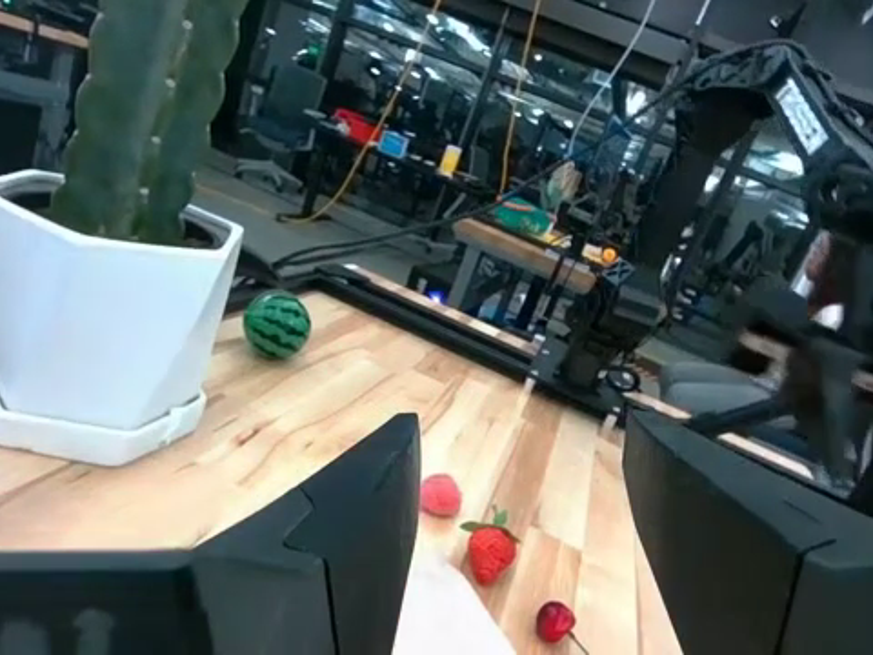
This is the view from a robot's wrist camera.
**Question:** hey, is the red fruit at column 441, row 497 to the right of the gripper right now? Write 1 for yes and 0 for no.
**Answer:** 0

**Question:** The red fruit at column 441, row 497 needs to end up where the strawberry at column 491, row 552 is; how far left/right, up/down and forward/back should it go by the camera's axes? Measure in millimetres. Count right and down and forward as positive.
**Answer:** 35, 22, -48

